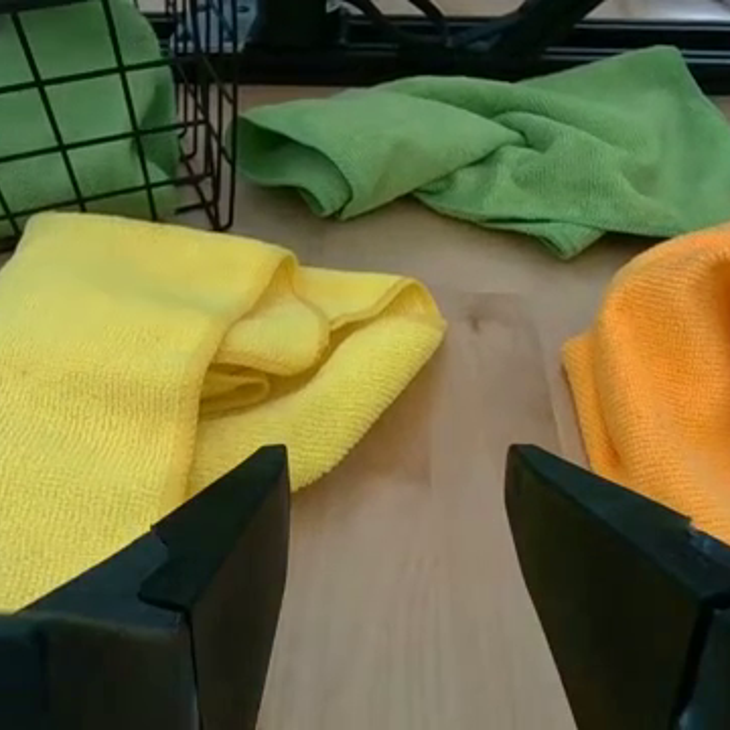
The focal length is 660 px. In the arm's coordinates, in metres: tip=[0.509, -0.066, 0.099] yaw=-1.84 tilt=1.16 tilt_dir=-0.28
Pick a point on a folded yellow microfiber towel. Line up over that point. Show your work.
Folded yellow microfiber towel: at (120, 386)
Spot straight below the gripper: (371, 709)
Gap right in the picture ~ -0.076 m
Gap up in the picture ~ 0.079 m
Picture right, in the arm's axes = (cos(yaw), sin(yaw)) = (cos(-1.84), sin(-1.84)) = (-0.266, -0.964)
Picture up, in the arm's axes = (-sin(yaw), cos(yaw)) = (0.964, -0.266)
Move = gap right * picture right + gap up * picture up = -0.076 * (-0.266, -0.964) + 0.079 * (0.964, -0.266) = (0.096, 0.052) m
New position = tip + move = (0.509, -0.066) + (0.096, 0.052) = (0.605, -0.014) m
Distance to move = sqrt(0.096**2 + 0.052**2) = 0.109 m
Already lined up (within 0.02 m)? 0.109 >= 0.02, so no
